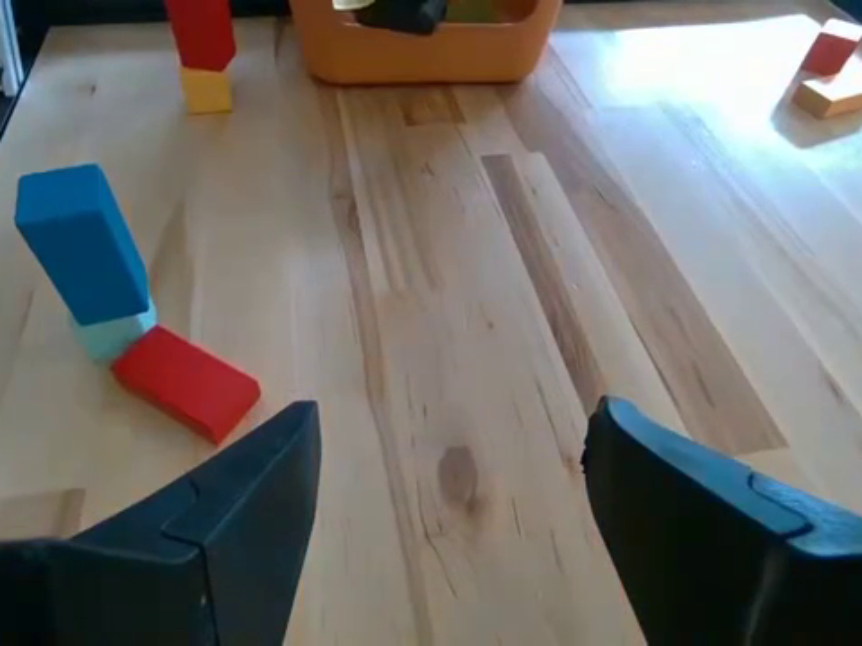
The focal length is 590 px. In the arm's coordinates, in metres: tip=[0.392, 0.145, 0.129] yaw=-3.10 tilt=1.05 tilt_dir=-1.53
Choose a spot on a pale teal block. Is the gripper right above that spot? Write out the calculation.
Pale teal block: pixel (105, 338)
Spot straight below the gripper: (429, 611)
Offset right in the image ≈ -0.146 m
Offset up in the image ≈ 0.108 m
Image right, in the arm's axes = (cos(yaw), sin(yaw)) = (cos(-3.10), sin(-3.10)) = (-0.999, -0.042)
Image up, in the arm's axes = (-sin(yaw), cos(yaw)) = (0.042, -0.999)
Move = offset right × image right + offset up × image up = -0.146 × (-0.999, -0.042) + 0.108 × (0.042, -0.999) = (0.150, -0.102) m
New position = tip + move = (0.392, 0.145) + (0.150, -0.102) = (0.542, 0.043) m
Length of the move = √(0.150² + (-0.102)²) = 0.181 m
Lined up (within 0.02 m)? 0.181 ≥ 0.02, so no
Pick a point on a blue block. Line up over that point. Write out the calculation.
Blue block: pixel (69, 218)
Spot straight below the gripper: (429, 611)
Offset right in the image ≈ -0.133 m
Offset up in the image ≈ 0.111 m
Image right, in the arm's axes = (cos(yaw), sin(yaw)) = (cos(-3.10), sin(-3.10)) = (-0.999, -0.042)
Image up, in the arm's axes = (-sin(yaw), cos(yaw)) = (0.042, -0.999)
Move = offset right × image right + offset up × image up = -0.133 × (-0.999, -0.042) + 0.111 × (0.042, -0.999) = (0.138, -0.105) m
New position = tip + move = (0.392, 0.145) + (0.138, -0.105) = (0.530, 0.040) m
Length of the move = √(0.138² + (-0.105)²) = 0.173 m
Lined up to begin with (within 0.02 m)? 0.173 ≥ 0.02, so no
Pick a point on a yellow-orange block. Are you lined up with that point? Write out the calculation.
Yellow-orange block: pixel (203, 83)
Spot straight below the gripper: (429, 611)
Offset right in the image ≈ -0.146 m
Offset up in the image ≈ 0.325 m
Image right, in the arm's axes = (cos(yaw), sin(yaw)) = (cos(-3.10), sin(-3.10)) = (-0.999, -0.042)
Image up, in the arm's axes = (-sin(yaw), cos(yaw)) = (0.042, -0.999)
Move = offset right × image right + offset up × image up = -0.146 × (-0.999, -0.042) + 0.325 × (0.042, -0.999) = (0.160, -0.319) m
New position = tip + move = (0.392, 0.145) + (0.160, -0.319) = (0.552, -0.174) m
Length of the move = √(0.160² + (-0.319)²) = 0.357 m
Lined up (within 0.02 m)? 0.357 ≥ 0.02, so no
